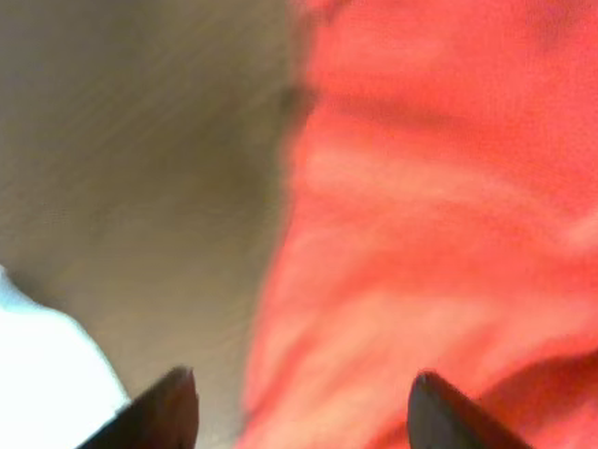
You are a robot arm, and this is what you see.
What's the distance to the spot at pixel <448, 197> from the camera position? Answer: About 0.167 m.
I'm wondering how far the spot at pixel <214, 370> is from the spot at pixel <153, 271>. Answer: About 0.055 m.
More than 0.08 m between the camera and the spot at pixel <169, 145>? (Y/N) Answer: Y.
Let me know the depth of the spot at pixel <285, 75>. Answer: About 0.184 m.
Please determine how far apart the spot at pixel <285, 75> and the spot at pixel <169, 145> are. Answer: About 0.062 m.
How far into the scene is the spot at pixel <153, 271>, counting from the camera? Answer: About 0.213 m.
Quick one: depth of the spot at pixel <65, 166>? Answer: About 0.220 m.
